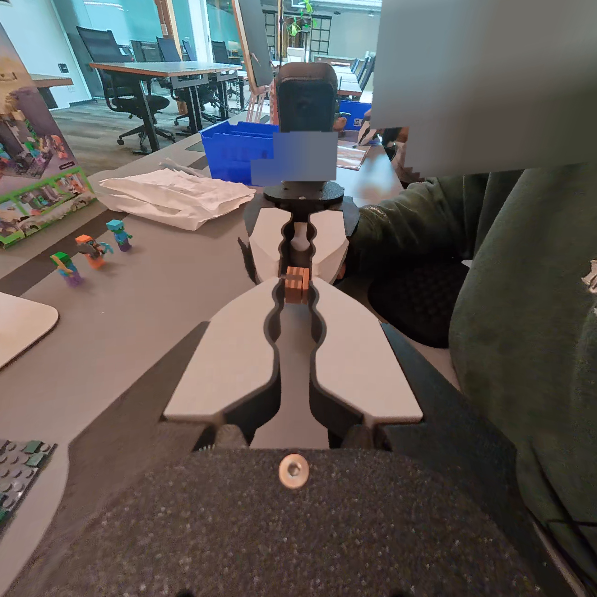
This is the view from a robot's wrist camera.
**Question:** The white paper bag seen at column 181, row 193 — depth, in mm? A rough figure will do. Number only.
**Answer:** 432

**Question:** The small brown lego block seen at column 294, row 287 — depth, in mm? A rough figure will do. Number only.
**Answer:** 140

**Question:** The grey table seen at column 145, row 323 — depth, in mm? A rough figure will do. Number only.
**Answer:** 283

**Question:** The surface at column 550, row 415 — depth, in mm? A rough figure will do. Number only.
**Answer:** 172

